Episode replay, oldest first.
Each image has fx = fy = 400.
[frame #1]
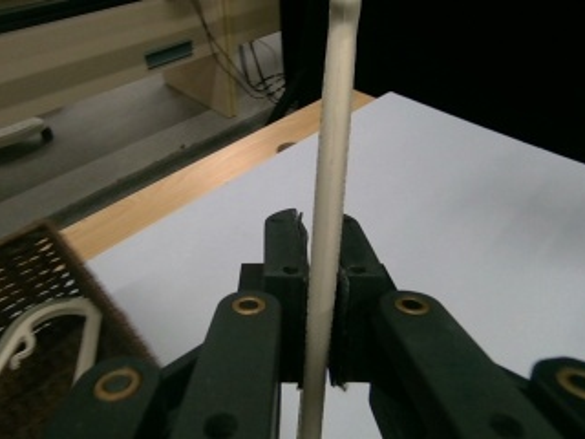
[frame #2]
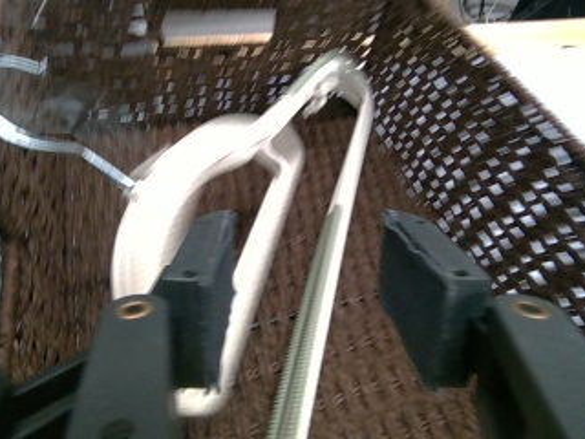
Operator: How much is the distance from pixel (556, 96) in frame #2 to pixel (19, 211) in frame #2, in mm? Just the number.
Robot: 509
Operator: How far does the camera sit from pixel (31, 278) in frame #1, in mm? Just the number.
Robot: 329
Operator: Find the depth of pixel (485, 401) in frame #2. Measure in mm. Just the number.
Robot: 71
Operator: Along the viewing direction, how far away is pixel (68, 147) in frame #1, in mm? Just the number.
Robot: 1665
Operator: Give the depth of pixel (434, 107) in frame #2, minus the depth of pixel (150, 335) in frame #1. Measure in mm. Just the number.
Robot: -97
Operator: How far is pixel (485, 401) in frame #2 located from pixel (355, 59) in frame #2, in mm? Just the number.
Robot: 311
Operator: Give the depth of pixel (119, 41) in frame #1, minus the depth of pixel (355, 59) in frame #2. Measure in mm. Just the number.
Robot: 1009
